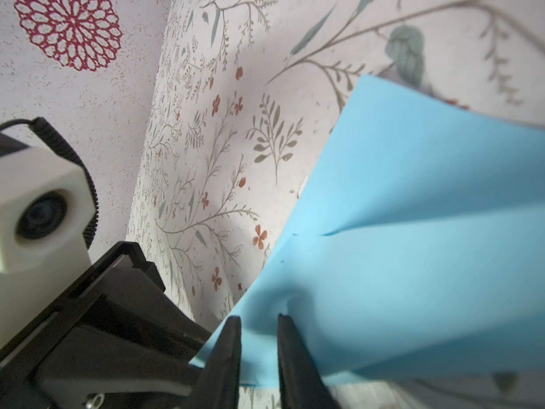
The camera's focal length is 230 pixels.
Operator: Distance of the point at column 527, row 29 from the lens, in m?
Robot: 0.055 m
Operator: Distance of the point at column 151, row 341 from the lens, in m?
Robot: 0.115 m
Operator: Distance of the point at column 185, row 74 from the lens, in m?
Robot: 0.290 m
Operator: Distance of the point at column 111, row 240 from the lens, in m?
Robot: 0.587 m
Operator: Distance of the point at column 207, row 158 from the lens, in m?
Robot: 0.196 m
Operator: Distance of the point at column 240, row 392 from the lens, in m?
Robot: 0.121 m
